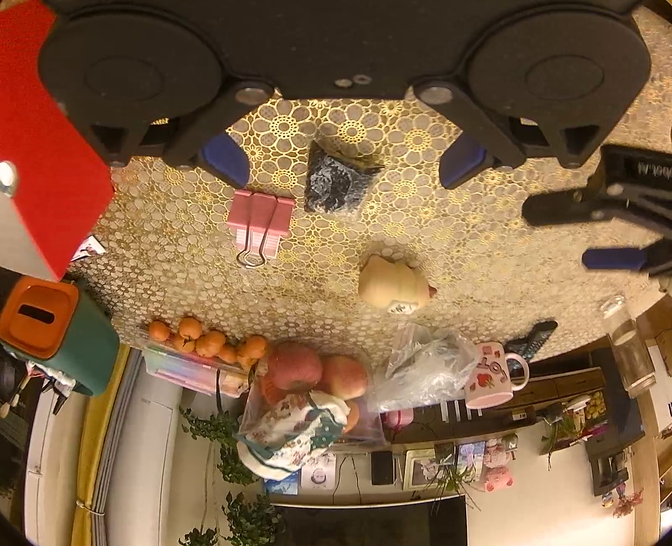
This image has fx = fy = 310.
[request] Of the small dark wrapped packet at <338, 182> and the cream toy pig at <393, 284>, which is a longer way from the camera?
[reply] cream toy pig
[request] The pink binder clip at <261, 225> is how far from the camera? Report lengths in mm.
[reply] 234
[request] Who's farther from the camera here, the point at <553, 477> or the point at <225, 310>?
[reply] point at <553, 477>
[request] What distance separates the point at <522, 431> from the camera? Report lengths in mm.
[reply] 1658
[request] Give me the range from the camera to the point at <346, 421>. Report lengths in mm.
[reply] 399
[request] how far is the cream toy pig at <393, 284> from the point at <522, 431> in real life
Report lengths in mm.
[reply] 2165
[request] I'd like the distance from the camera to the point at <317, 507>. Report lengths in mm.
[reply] 1292
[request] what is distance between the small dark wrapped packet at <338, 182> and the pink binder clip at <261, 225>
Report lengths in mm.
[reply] 69
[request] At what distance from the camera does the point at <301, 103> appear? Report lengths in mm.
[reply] 191
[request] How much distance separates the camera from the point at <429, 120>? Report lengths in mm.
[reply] 198
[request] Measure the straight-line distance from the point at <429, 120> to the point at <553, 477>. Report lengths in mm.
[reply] 2488
